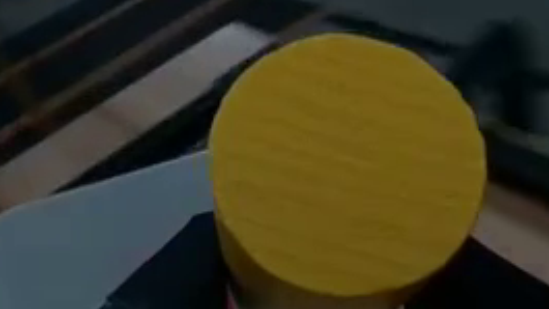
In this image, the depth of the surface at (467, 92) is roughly 394 mm.
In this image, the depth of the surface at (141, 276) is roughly 81 mm.
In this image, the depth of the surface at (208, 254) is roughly 89 mm.
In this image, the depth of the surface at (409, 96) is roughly 79 mm.
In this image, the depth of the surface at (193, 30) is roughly 2700 mm.
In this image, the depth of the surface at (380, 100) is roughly 78 mm.
